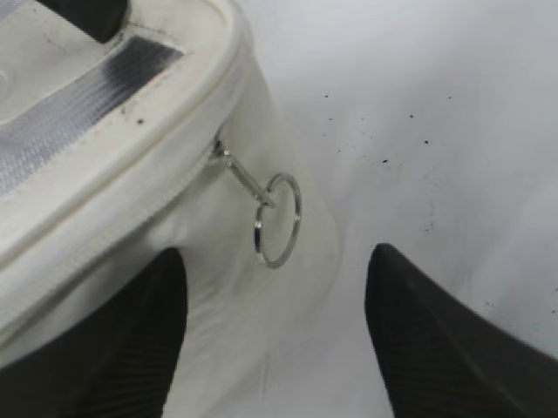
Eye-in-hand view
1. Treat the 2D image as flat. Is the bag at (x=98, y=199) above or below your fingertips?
above
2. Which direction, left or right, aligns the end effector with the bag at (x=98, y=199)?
left
